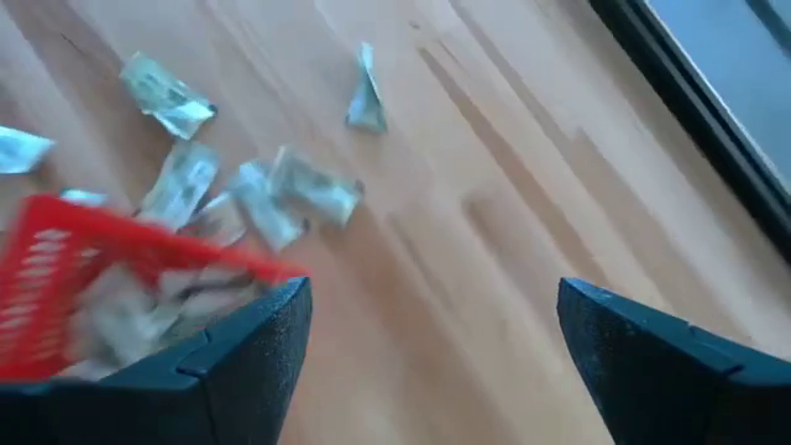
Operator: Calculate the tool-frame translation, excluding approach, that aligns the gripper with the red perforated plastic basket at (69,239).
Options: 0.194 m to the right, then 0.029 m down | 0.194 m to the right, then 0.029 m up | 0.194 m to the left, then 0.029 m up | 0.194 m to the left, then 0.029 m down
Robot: 0.194 m to the left, then 0.029 m down
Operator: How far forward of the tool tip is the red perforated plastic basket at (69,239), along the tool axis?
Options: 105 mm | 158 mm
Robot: 105 mm
